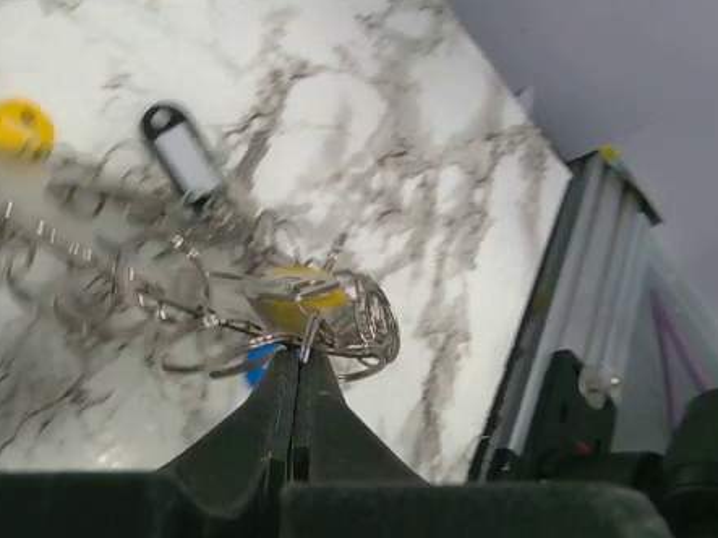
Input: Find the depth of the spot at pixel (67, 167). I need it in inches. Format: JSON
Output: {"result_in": 9.2}
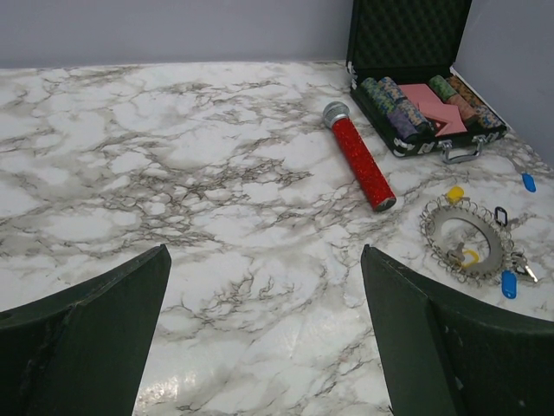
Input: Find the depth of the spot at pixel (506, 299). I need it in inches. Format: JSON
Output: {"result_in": 20.0}
